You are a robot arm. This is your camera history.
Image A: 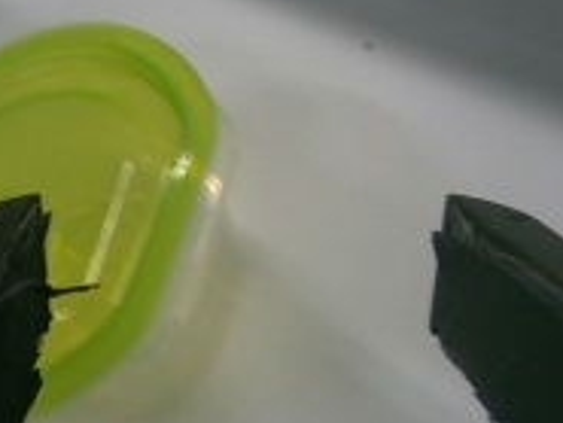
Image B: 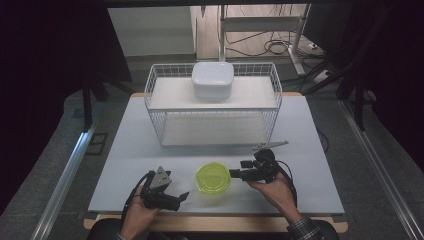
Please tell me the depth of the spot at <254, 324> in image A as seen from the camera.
around 0.183 m

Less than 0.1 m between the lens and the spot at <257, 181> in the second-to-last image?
no

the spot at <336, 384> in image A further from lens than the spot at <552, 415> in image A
yes

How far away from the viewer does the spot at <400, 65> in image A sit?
around 0.208 m

